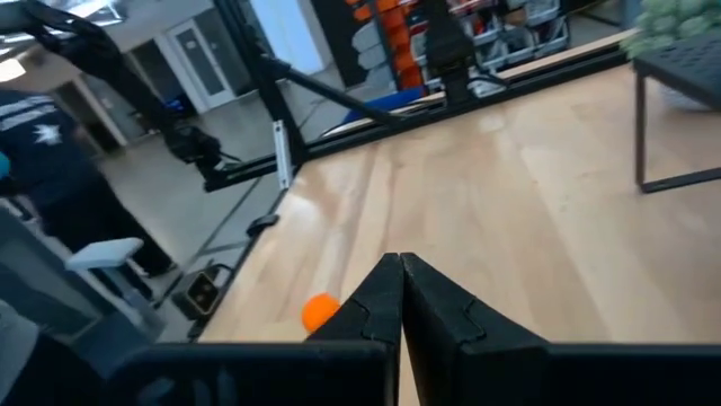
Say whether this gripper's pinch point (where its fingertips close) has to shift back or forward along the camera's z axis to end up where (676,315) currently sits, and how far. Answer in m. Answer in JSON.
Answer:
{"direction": "forward", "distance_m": 0.145}

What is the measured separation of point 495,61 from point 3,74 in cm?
492.1

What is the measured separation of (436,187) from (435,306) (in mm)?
464

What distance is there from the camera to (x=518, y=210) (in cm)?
41.3

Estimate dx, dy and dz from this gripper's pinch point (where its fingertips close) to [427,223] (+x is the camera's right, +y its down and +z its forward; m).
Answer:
(0.072, 0.005, 0.349)

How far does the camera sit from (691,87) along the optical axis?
0.243 meters

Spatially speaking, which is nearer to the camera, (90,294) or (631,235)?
(631,235)

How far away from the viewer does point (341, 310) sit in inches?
2.71

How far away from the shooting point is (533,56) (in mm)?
2091

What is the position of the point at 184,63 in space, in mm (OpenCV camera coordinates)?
(-2403, -1904, 4869)

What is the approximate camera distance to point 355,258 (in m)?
0.454

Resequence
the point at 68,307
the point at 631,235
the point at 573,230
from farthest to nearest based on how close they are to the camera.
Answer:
the point at 68,307, the point at 573,230, the point at 631,235

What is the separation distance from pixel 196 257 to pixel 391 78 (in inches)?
75.67

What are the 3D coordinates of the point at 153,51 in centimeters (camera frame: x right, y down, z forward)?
(-274.0, -201.7, 473.1)

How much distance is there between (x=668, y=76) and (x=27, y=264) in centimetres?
159.3

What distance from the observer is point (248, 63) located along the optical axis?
28.01 inches

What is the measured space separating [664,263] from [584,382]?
341mm

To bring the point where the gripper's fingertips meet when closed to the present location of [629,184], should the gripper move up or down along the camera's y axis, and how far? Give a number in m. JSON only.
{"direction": "up", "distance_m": 0.040}

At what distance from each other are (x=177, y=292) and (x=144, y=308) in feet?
3.234

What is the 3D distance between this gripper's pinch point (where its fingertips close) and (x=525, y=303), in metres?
0.246

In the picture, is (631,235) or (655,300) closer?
(655,300)

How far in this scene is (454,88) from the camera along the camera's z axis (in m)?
0.702

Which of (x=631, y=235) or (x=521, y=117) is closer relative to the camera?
(x=631, y=235)

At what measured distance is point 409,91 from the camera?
2.589m

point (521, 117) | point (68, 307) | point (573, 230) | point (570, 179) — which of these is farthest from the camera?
point (68, 307)

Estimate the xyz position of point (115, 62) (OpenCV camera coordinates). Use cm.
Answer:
(-48.7, -28.1, 71.0)

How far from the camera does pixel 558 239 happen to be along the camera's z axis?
35.4 cm
